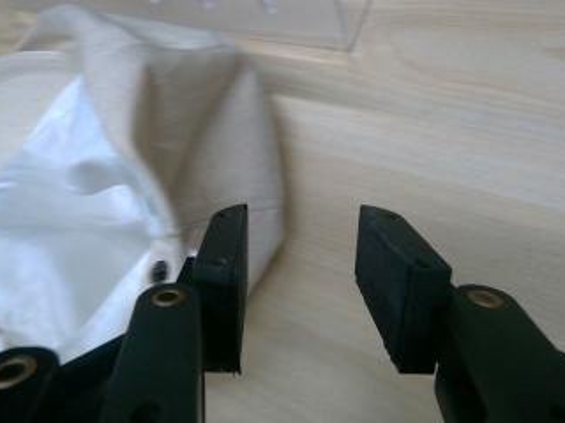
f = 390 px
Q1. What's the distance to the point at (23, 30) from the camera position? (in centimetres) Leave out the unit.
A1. 30.2

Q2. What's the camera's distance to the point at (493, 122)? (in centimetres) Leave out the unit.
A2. 17.2

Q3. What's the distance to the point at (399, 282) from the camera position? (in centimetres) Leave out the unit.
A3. 7.5

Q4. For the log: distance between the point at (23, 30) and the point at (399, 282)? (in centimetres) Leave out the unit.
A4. 36.3

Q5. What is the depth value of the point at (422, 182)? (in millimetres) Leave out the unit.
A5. 176

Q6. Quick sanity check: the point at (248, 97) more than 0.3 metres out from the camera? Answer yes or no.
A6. No

